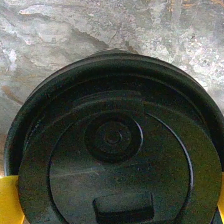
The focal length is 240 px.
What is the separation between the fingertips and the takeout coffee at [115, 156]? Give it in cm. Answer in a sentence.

The separation between the fingertips and the takeout coffee at [115, 156] measures 1.9 centimetres.

